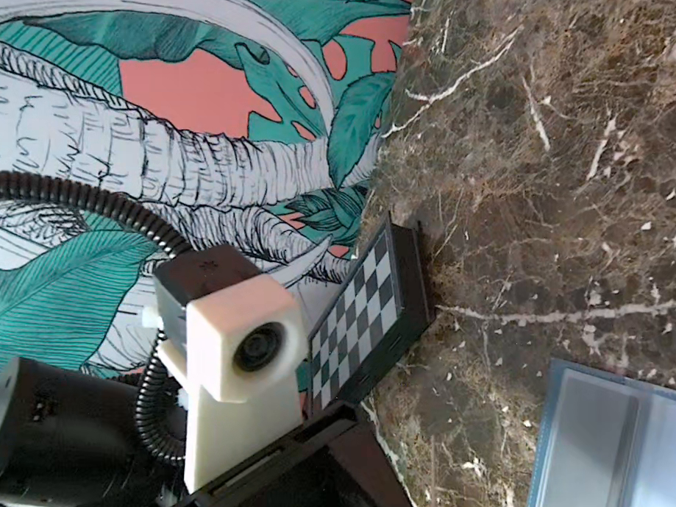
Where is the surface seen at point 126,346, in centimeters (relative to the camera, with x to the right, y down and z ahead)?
(-26.7, 11.9, 69.4)

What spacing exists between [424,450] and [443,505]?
0.054 meters

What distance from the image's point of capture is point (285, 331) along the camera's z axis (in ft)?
0.563

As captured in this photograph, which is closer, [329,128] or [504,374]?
[504,374]

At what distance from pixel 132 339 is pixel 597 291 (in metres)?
0.593

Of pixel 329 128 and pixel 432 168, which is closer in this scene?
pixel 432 168

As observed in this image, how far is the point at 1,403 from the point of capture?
232mm

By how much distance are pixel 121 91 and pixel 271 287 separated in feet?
1.872

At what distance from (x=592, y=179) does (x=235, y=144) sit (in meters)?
0.497

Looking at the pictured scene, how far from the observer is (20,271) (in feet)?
2.142

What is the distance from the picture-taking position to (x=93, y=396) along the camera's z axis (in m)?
0.246

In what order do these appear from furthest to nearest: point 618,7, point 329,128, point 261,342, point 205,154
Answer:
point 329,128
point 205,154
point 618,7
point 261,342

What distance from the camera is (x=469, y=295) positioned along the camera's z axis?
16.53 inches

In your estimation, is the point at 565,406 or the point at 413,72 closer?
the point at 565,406

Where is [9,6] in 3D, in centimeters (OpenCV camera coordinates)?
(-33.5, -23.7, 62.7)

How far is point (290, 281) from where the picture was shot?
2.448 ft

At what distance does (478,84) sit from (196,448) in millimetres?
421

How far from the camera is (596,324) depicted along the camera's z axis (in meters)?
0.283

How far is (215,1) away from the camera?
68.3 cm

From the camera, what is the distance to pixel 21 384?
0.230 metres

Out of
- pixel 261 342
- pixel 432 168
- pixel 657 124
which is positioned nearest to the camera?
pixel 261 342

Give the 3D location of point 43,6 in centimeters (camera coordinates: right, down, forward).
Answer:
(-30.8, -24.4, 63.5)

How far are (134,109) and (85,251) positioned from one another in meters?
0.170
